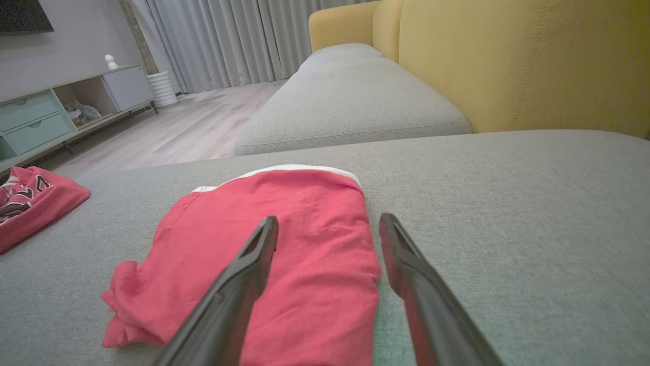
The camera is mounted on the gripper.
Looking at point column 186, row 104 and point column 207, row 201, the one further back is point column 186, row 104.
Subtracting the depth of point column 547, row 281 from that of point column 346, row 142 gives 0.399 m.
The camera is separated from point column 110, row 187 by 0.374 m.
The estimated depth of point column 581, row 20 from the camera is 0.355 m.
The 3D distance between point column 547, row 281 and point column 346, row 142 comes to 0.450 m.
Seen from the camera, point column 583, row 239 lies at a depth of 0.175 m.
A string stretched from point column 186, row 104 to point column 110, row 187 would measure 3.065 m.
